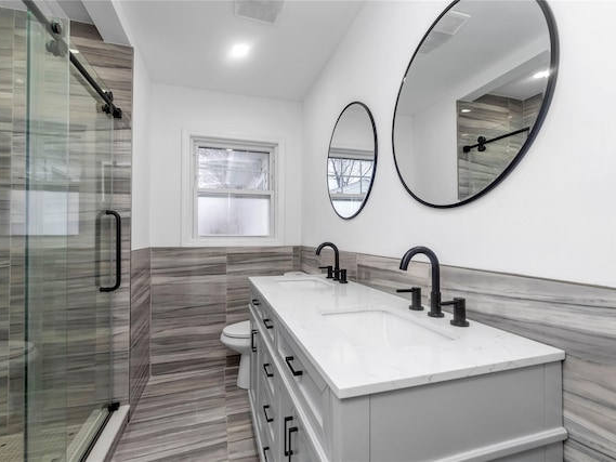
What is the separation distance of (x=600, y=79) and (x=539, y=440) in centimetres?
88

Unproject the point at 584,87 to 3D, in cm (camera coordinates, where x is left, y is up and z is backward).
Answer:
(-69, 36, -75)

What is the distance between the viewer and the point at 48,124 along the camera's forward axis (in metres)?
1.18

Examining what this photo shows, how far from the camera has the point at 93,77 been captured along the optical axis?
1.64m

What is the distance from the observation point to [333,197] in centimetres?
222

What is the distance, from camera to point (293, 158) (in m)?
3.03

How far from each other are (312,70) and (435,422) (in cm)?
254

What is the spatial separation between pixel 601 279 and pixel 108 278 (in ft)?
7.43

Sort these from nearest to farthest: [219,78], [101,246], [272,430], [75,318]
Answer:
[272,430] → [75,318] → [101,246] → [219,78]

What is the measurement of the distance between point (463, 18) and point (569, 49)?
1.58ft

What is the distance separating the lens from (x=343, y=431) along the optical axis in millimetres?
590

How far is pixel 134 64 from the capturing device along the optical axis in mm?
2097

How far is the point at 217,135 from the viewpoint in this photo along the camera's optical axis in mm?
2796

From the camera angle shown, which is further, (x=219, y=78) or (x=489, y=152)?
(x=219, y=78)

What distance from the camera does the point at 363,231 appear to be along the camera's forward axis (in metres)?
1.83

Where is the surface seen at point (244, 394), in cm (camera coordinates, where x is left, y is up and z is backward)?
(47, -122, -228)

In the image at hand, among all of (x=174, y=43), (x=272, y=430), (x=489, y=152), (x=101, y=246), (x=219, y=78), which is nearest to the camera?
(x=489, y=152)

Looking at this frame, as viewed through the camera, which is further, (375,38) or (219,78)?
(219,78)

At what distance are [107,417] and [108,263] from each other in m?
0.92

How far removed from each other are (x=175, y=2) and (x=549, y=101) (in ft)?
6.49

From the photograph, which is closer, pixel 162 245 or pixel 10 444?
pixel 10 444

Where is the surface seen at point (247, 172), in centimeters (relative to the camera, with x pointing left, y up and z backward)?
(60, 58, -301)

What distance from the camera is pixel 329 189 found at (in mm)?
2289
